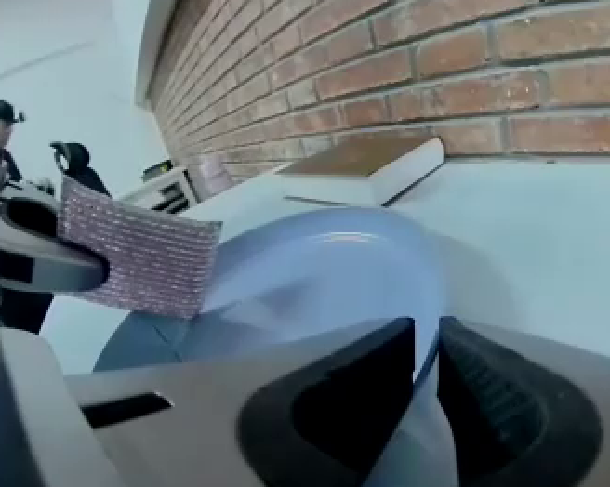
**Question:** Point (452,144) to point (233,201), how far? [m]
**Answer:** ~0.438 m

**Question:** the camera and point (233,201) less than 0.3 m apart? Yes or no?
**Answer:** no

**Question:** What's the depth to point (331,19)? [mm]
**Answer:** ~398 mm

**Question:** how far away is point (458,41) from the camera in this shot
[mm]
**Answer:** ~250 mm

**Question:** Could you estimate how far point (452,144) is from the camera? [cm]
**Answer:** ~34.0 cm

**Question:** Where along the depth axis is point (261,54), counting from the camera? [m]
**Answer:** ~0.634 m

